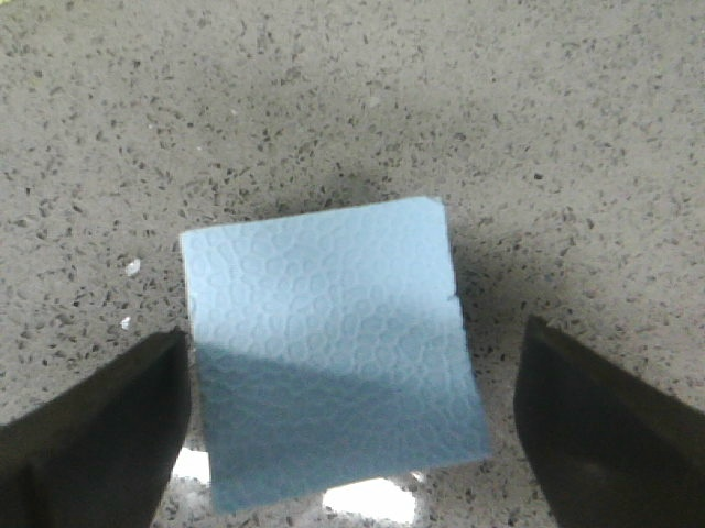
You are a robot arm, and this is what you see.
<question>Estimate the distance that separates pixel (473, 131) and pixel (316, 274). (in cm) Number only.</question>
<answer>9.9</answer>
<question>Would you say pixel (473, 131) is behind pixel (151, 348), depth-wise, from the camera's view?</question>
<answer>Yes</answer>
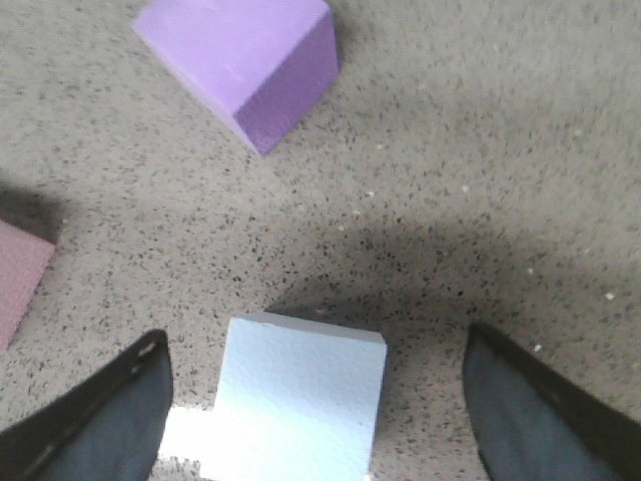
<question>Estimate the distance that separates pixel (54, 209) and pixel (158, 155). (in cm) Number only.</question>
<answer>6.2</answer>
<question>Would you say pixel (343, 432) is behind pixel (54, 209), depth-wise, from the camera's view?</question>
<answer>No</answer>
